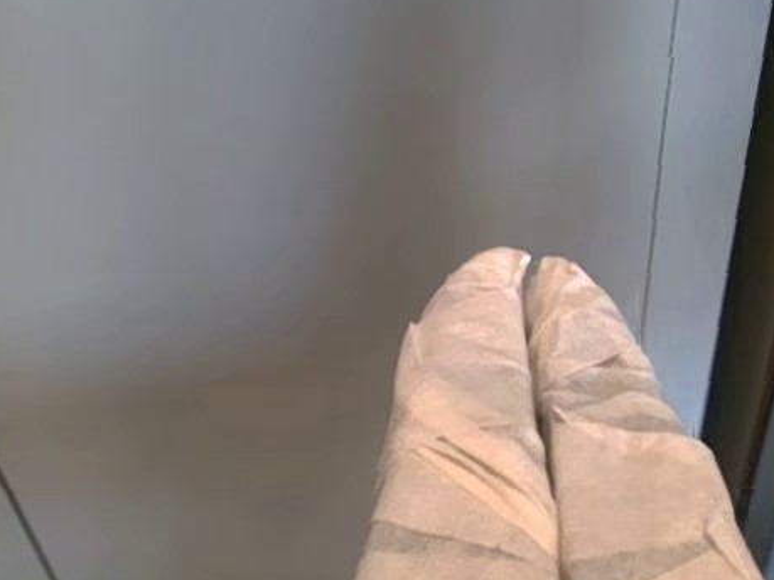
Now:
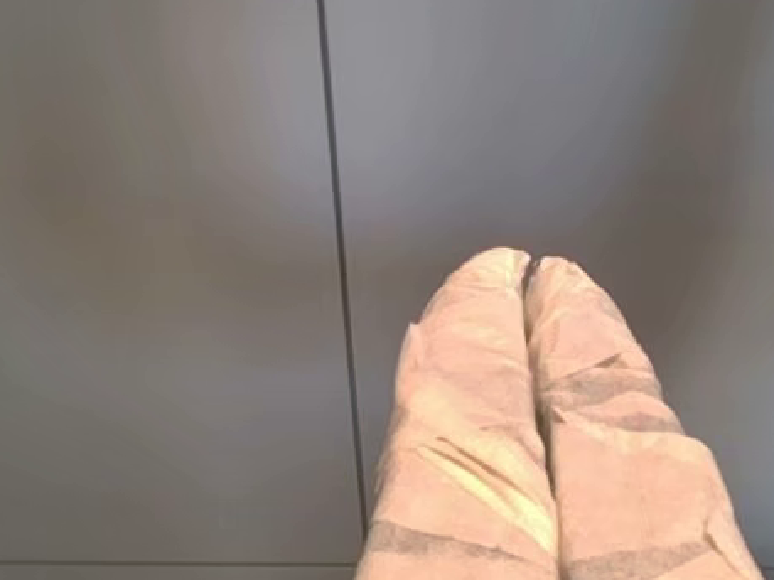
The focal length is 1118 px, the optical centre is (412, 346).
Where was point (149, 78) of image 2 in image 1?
out of view
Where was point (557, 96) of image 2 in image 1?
[171, 236]
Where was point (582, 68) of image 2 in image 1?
[188, 200]
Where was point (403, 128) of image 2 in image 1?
[7, 313]
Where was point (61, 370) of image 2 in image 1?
out of view
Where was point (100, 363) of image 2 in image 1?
out of view
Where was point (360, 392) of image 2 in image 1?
out of view
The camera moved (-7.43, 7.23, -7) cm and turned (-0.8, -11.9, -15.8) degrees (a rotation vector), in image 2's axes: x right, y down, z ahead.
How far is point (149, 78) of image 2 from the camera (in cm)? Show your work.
Same point in image 1: out of view, so can't triangulate
Depth by eye: about 69.7 cm
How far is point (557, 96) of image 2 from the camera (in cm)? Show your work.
Same point in image 1: (171, 236)
Lens distortion: small
Without the rotation = (171, 236) rotated by (0.8, 11.9, 15.8) degrees = (444, 194)
Shift in x = 444 - 557 = -113 px
Pixels from centre = 444 - 412 = 32 px
Depth = (focal length * move right - pixels from centre * move ahead) / shift = (1118 * (-7.43) - 32 * (-7)) / (-113) = (-8306.74 - (-224)) / (-113) = -8082.74 / (-113) = 71.5 cm
